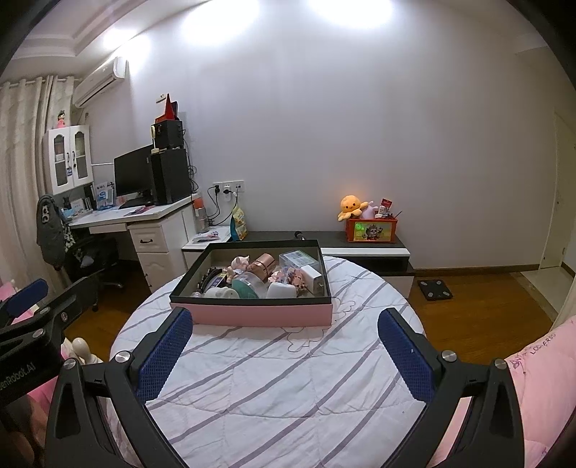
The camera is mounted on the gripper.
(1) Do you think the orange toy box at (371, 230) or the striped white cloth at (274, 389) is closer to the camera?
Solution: The striped white cloth.
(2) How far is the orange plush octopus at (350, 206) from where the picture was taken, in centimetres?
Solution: 135.5 cm.
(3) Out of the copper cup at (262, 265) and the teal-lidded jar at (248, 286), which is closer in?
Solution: The teal-lidded jar.
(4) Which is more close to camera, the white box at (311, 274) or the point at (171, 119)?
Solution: The white box at (311, 274).
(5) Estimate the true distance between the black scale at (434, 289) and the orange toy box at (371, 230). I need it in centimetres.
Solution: 76.9 cm.
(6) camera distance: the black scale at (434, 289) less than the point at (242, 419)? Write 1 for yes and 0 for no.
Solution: 0
